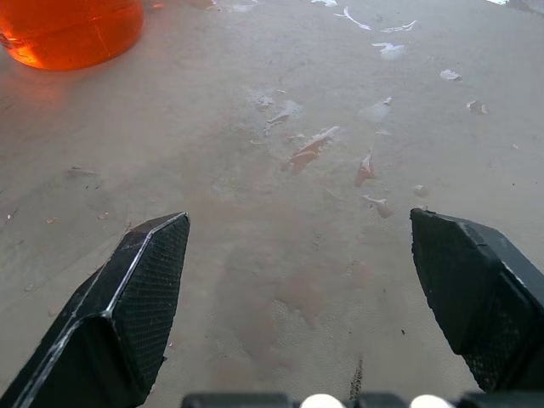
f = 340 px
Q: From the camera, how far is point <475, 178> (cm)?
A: About 14.3 centimetres from the camera.
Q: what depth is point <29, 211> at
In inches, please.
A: Approximately 5.7 inches.
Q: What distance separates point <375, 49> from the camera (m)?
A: Approximately 0.199 metres.
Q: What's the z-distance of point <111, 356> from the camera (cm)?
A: Close to 6.1 centimetres.
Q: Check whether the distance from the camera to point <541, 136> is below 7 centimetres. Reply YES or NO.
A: NO.
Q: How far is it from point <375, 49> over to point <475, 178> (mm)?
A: Best guess: 102 millimetres.
